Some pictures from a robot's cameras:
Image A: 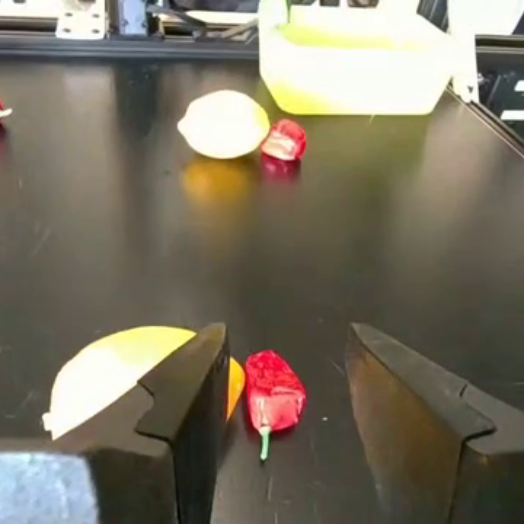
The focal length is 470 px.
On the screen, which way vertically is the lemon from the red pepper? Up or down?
Up

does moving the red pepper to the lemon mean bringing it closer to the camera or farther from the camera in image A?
Farther

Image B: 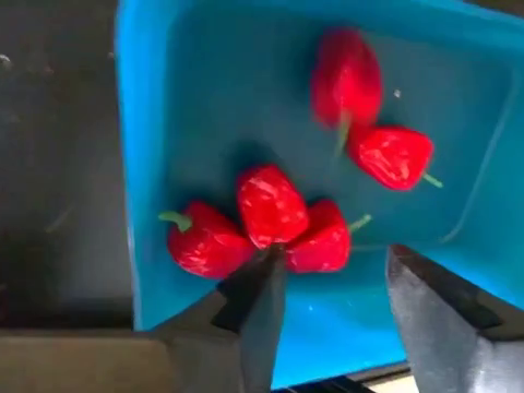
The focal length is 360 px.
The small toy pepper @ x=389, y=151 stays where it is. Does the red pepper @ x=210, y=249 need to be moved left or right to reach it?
Right

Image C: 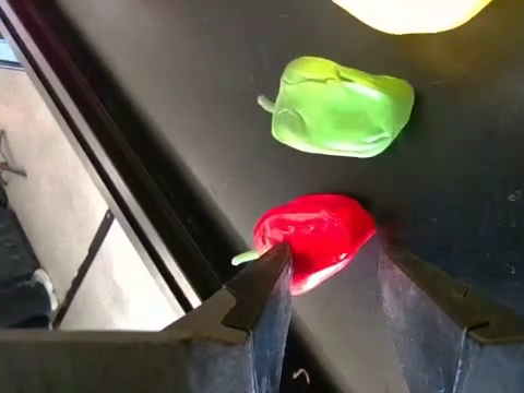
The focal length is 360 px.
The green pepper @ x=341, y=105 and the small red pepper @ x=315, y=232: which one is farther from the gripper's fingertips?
The green pepper

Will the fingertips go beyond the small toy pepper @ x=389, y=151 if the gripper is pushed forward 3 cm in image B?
No

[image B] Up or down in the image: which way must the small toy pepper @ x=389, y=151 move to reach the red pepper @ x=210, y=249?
Down

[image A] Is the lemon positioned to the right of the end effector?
No

